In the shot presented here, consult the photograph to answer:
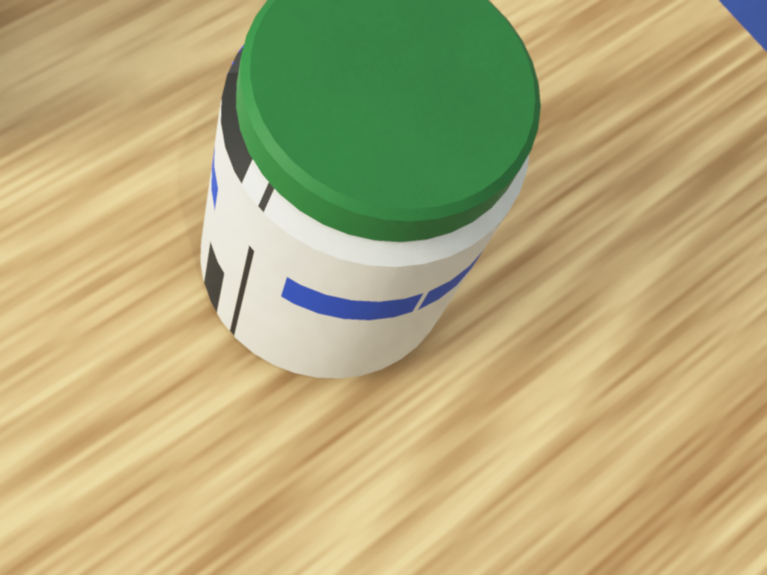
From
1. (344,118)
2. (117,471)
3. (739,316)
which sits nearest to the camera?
(344,118)

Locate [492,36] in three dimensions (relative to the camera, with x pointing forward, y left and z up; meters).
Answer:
(0.285, -0.026, 0.059)

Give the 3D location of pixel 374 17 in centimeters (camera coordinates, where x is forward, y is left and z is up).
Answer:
(28.1, 0.2, 6.2)

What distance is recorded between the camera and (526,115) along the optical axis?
279mm

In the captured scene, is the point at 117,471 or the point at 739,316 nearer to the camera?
the point at 117,471

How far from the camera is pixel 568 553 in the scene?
35.3 cm

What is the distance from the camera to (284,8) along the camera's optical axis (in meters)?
0.277

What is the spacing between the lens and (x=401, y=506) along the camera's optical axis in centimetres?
34.9

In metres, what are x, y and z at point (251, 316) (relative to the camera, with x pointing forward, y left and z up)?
(0.331, 0.036, -0.008)

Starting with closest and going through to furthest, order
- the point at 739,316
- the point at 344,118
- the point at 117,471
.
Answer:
the point at 344,118 → the point at 117,471 → the point at 739,316

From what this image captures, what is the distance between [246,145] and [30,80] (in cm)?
12.9

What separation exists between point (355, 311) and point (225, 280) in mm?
45

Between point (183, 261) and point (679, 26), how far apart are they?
20.0 cm

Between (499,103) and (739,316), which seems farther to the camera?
(739,316)

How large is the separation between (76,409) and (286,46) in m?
0.129

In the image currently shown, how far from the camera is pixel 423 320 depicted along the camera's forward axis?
33.0 centimetres

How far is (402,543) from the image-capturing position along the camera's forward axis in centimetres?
34.5

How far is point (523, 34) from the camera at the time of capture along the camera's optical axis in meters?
0.422

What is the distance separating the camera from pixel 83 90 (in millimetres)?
380

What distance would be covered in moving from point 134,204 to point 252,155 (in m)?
0.105

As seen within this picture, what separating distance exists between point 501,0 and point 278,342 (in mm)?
163

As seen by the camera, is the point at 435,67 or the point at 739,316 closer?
the point at 435,67

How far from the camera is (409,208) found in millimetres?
264
